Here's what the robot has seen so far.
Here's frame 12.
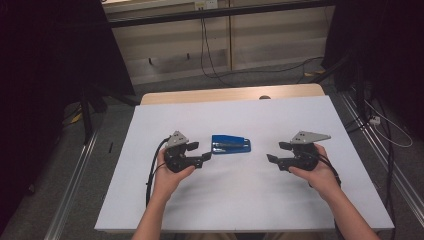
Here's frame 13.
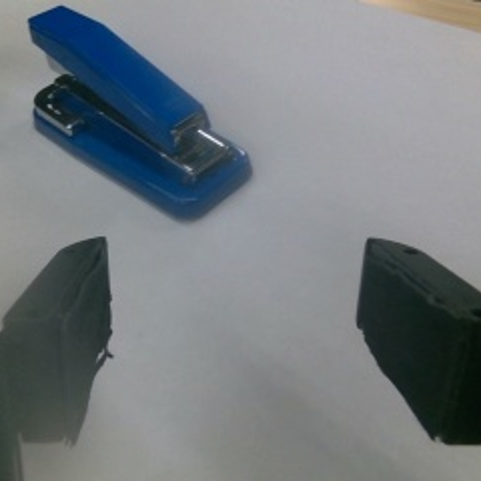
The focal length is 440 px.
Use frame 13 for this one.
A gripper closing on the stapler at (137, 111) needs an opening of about 60 millimeters.
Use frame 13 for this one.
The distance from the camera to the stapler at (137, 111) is 193 millimeters.
